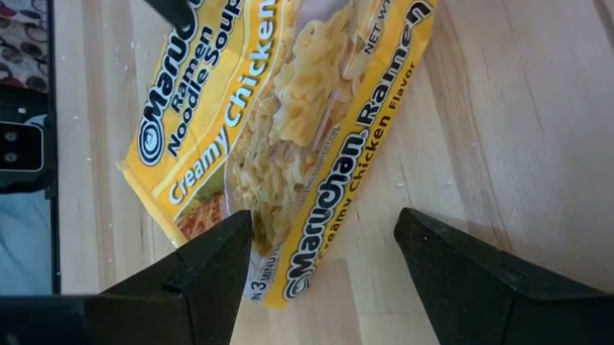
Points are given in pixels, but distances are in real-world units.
> So how far is pixel (387, 62) from pixel (419, 104)?
2.1 centimetres
> How far back from the lens is pixel (472, 332)?
(A) 4.5 centimetres
(B) 18.0 centimetres
(C) 7.2 centimetres
(D) 11.4 centimetres
C
> Can you measure pixel (595, 130) to pixel (472, 332)?
(A) 11.5 centimetres
(B) 3.4 centimetres
(C) 6.3 centimetres
C
> Give me the depth of pixel (419, 104).
(A) 5.2 centimetres
(B) 11.0 centimetres
(C) 23.1 centimetres
B
> How far is pixel (292, 122) to pixel (365, 16)?
(A) 3.6 centimetres
(B) 6.1 centimetres
A
> What's the camera's distance to pixel (387, 62)?
(A) 19.9 centimetres
(B) 9.7 centimetres
B
